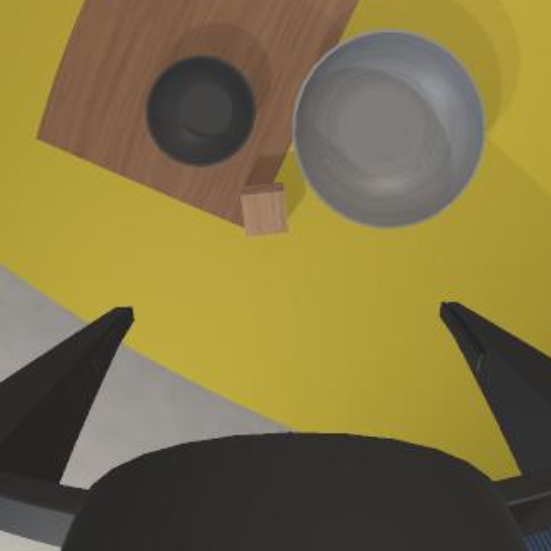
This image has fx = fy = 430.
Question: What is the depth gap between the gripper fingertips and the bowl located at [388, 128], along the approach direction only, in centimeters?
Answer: Only counting the approach direction, the bowl located at [388, 128] is forward of the fingertip plane by 33.7 centimeters.

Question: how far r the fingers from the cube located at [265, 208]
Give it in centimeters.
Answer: The straight-line distance between the gripper tips and the cube located at [265, 208] is 29.9 centimeters.

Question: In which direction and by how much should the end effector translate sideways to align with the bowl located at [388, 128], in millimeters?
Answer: The side-to-side move that centers the gripper on the bowl located at [388, 128] is 111 millimeters to the right.

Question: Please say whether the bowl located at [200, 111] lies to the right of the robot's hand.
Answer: no

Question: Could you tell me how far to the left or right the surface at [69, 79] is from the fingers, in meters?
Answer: The arm's lateral step to align the jaws with the surface at [69, 79] is 0.241 meters to the left.

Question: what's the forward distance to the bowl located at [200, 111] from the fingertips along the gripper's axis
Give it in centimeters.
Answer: Measured along the approach axis, the fingertips are short of the bowl located at [200, 111] by 33.2 centimeters.

